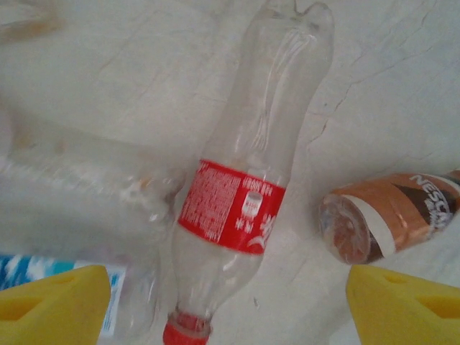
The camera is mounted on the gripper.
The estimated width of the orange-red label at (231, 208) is 5.7 centimetres.
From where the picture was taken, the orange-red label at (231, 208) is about 16.3 centimetres away.
